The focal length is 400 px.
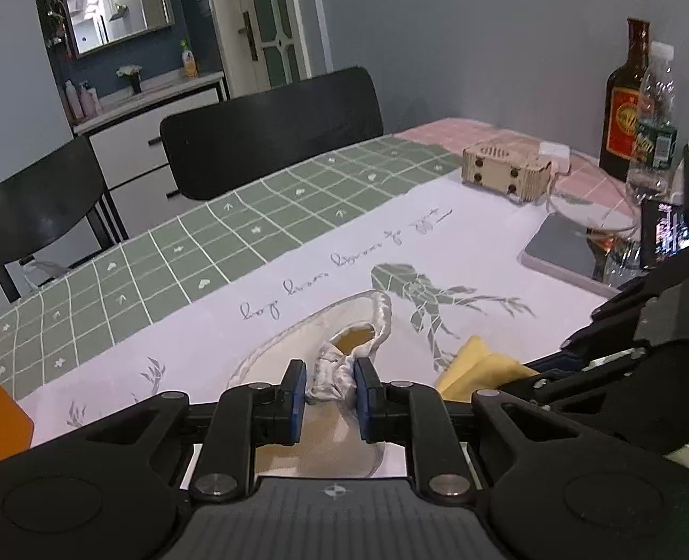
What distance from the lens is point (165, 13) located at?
66.35 inches

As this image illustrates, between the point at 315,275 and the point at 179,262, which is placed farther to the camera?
the point at 179,262

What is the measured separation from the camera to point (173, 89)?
156.5 cm

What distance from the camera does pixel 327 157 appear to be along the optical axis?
2.058 ft

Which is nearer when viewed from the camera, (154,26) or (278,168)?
(278,168)

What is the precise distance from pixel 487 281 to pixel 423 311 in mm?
71

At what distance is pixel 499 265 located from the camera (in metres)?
0.364

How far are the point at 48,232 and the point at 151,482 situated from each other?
0.960 meters

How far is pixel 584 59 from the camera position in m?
0.471

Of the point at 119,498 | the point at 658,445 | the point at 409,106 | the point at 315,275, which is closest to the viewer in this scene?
the point at 119,498

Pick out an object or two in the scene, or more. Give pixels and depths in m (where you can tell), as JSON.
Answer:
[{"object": "yellow cloth", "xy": [482, 366], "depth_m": 0.210}, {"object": "round cream cloth pouch", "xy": [349, 339]}]

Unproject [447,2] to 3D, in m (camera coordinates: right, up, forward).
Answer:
(0.202, 0.538, 0.618)

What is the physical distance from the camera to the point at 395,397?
10.4 cm

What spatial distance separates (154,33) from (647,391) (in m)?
2.411

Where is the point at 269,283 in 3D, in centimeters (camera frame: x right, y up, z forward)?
(-7.4, -0.3, 39.0)

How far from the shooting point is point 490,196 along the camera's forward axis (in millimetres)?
472

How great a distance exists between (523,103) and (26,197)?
3.427ft

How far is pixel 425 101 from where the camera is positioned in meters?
0.818
